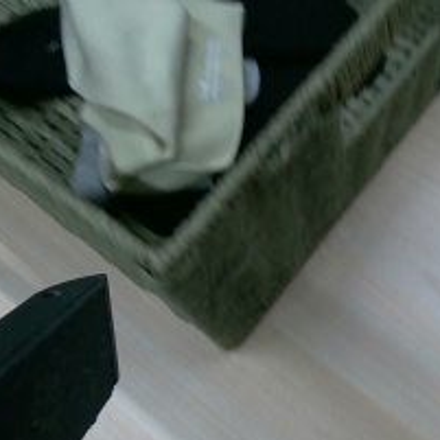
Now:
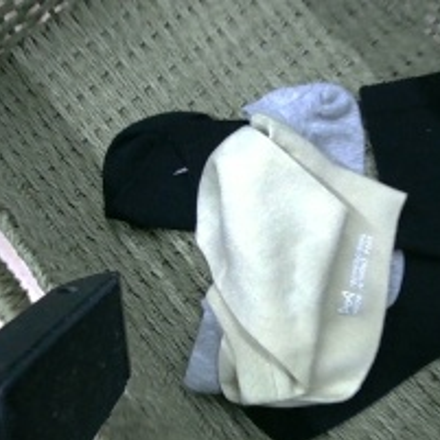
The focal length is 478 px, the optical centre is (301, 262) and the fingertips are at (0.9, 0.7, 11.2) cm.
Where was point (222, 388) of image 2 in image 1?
[104, 184]
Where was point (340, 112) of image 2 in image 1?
out of view
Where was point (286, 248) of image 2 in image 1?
[134, 39]
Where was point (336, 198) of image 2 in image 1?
[175, 2]
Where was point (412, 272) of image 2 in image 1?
[267, 78]
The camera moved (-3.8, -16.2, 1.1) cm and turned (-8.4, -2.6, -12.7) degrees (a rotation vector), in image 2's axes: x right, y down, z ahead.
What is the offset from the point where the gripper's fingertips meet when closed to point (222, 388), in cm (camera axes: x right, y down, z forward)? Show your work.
Match in image 1: (104, 184)
Lens distortion: small
Without the rotation = (104, 184) rotated by (8.4, 2.6, 12.7) degrees = (151, 71)
Shift in y = 71 - 388 = -317 px
Pixels from centre = 71 - 262 = -191 px
Depth = (focal length × move down - pixels from centre × move ahead) / shift = (478 × (-16.2) - (-191) × 1.1) / (-317) = (-7743.6 - (-210.1)) / (-317) = -7533.5 / (-317) = 23.8 cm
Right of the camera = (x - centre x) × depth / focal length = (222 - 301) × 23.8 / 478 = -3.9 cm
Down from the camera = (y - centre y) × depth / focal length = (388 - 262) × 23.8 / 478 = 6.3 cm
Offset = (right, down, depth) - fingertips = (-3.9, 6.3, 23.8) - (0.9, 0.7, 11.2) = (-4.8, 5.6, 12.6) cm
Between the fingers? no
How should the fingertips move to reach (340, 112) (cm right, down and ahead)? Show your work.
Match in image 1: out of view, so can't triangulate
Depth by eye ≈ 27.6 cm
Right of the camera = (x - centre x) × depth / focal length = (340 - 301) × 27.6 / 478 = 2.3 cm
Down from the camera = (y - centre y) × depth / focal length = (112 - 262) × 27.6 / 478 = -8.7 cm
Offset = (right, down, depth) - fingertips = (2.3, -8.7, 27.6) - (0.9, 0.7, 11.2) = (1.4, -9.4, 16.4) cm
Between the fingers? no
